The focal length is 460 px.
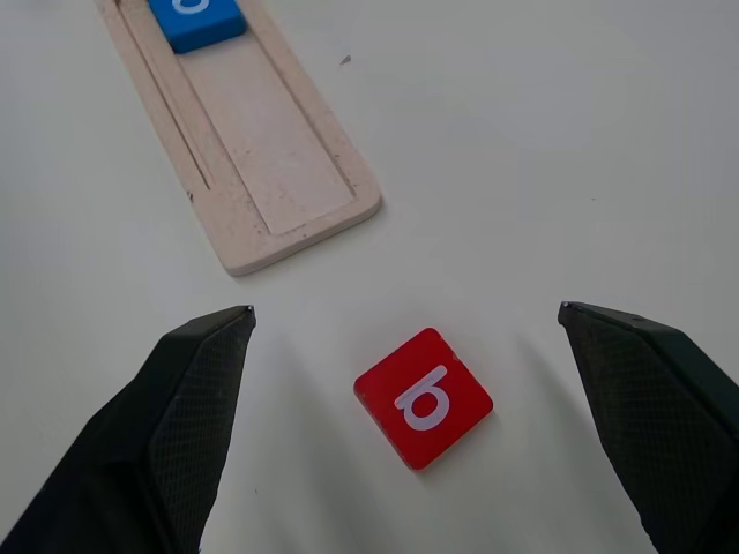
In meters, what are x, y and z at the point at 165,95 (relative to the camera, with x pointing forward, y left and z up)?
(0.162, 0.071, 0.065)

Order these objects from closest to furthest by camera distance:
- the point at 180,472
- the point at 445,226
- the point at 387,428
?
1. the point at 180,472
2. the point at 387,428
3. the point at 445,226

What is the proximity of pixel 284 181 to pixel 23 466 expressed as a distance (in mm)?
113

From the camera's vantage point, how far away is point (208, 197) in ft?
0.489

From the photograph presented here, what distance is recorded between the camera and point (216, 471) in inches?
3.07

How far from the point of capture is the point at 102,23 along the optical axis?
0.179 metres

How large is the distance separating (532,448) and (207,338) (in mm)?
102

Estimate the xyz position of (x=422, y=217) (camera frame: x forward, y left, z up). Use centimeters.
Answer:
(15.9, -2.1, 2.1)

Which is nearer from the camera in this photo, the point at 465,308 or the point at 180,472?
the point at 180,472

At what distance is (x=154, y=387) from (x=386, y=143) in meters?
0.128

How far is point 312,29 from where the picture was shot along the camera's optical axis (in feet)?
0.609

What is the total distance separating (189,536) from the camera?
6.7 centimetres

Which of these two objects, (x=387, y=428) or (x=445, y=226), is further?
(x=445, y=226)

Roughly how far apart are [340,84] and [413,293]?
0.292 ft

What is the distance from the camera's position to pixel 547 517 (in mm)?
125

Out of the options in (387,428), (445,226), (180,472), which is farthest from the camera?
(445,226)

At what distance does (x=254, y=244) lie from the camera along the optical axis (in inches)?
5.68

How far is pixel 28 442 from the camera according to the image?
12.6 centimetres

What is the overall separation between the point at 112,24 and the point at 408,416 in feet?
0.591

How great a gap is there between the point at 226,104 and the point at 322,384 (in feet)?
0.348

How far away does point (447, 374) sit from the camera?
129 millimetres

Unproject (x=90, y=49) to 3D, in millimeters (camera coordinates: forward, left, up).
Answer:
(174, 106, 88)

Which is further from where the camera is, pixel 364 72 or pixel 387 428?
pixel 364 72
